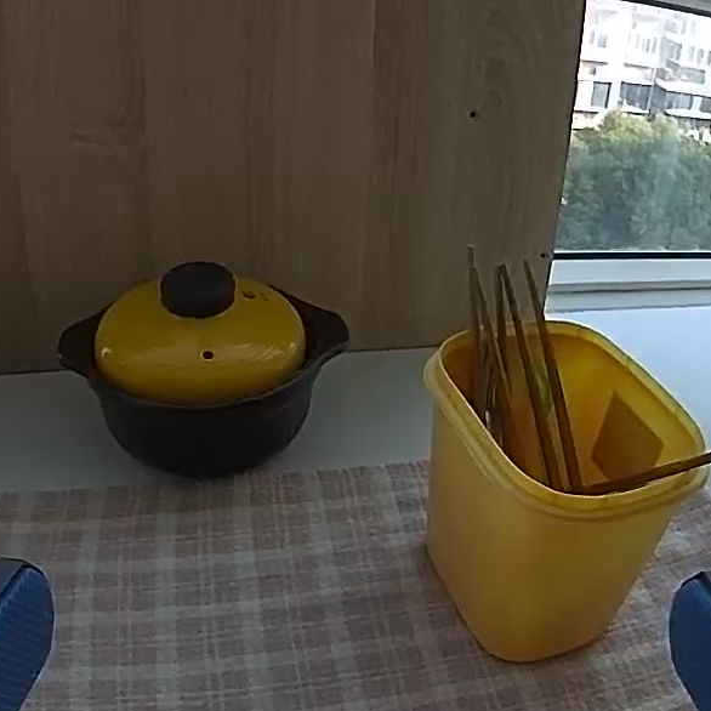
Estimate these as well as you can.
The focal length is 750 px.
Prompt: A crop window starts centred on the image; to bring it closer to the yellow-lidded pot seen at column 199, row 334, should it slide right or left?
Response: Left.

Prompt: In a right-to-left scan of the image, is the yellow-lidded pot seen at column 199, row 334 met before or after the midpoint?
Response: After.

